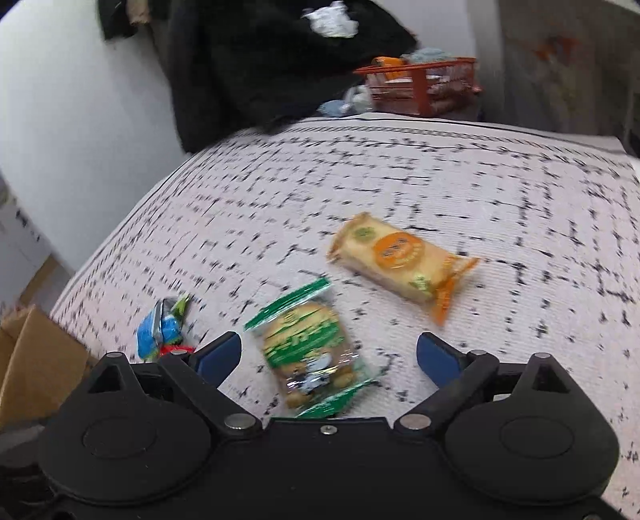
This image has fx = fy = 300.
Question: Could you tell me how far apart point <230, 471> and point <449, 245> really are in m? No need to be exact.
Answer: Approximately 0.18 m

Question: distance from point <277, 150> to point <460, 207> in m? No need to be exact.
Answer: Approximately 0.25 m

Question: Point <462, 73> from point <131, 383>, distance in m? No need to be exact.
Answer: Approximately 0.49 m

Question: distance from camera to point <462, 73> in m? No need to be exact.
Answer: Approximately 0.35 m

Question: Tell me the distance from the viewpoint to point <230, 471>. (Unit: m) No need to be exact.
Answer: Approximately 0.04 m

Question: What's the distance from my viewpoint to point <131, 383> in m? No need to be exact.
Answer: Approximately 0.06 m

